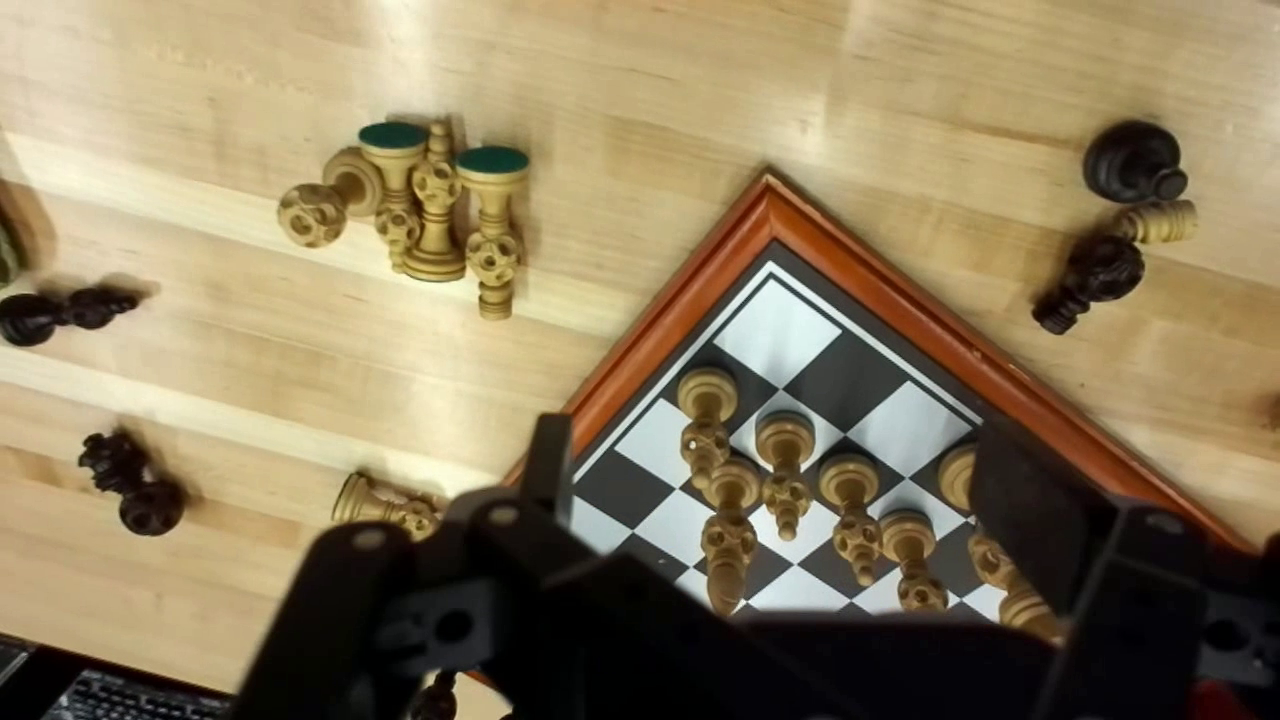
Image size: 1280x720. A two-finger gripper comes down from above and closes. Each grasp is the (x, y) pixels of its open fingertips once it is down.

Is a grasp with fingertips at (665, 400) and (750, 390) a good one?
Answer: Yes

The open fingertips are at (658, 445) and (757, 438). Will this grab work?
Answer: Yes

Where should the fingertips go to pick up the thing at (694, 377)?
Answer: [[645, 438], [774, 421]]

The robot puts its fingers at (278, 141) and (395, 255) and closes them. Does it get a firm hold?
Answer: Yes

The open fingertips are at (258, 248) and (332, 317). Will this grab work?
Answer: No

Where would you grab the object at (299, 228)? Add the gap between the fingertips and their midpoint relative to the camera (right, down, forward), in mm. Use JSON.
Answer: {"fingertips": [[301, 151], [374, 243]], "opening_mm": 46, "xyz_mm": [-129, -69, 313]}

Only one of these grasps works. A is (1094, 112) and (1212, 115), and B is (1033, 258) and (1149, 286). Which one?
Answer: B

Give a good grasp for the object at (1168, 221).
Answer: [[1033, 236], [1225, 232]]

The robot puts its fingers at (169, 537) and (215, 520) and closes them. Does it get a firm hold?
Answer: No

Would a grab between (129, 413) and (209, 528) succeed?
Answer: No

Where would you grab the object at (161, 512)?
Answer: [[110, 416], [193, 530]]

